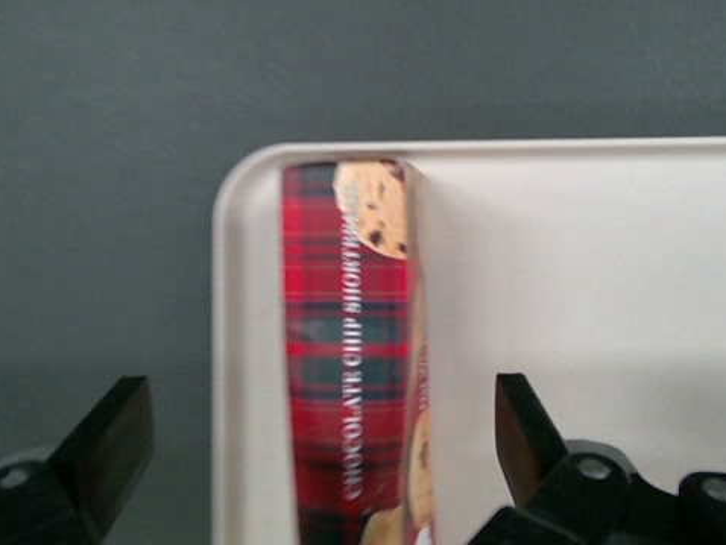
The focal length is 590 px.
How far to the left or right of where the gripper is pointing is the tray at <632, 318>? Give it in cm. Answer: 13 centimeters right.
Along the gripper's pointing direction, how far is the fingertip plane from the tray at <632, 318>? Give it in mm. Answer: 80 millimeters.
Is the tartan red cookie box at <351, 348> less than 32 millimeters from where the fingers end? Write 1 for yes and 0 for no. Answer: 1
